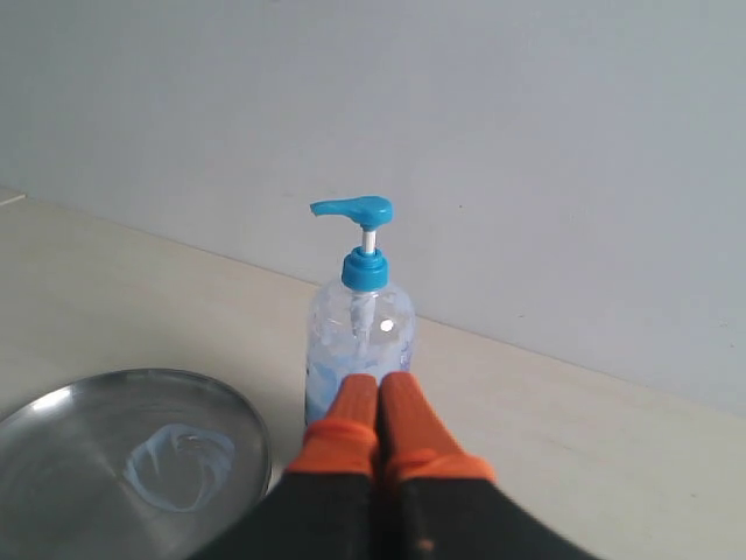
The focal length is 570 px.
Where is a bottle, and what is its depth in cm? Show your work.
Position in the image: (359, 338)
Endpoints: (311, 310), (413, 314)
Apparent size = sqrt((413 - 311)^2 + (314 - 310)^2) = 102 px
Real size ≈ 8.2 cm
Depth = focal length * real size / apparent size = 570 * 8.2 / 102 = 45.8 cm
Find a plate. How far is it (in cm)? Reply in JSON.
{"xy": [70, 468], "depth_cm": 51.9}
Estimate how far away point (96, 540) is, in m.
0.46
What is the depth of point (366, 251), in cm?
43.3
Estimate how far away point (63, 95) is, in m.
0.90
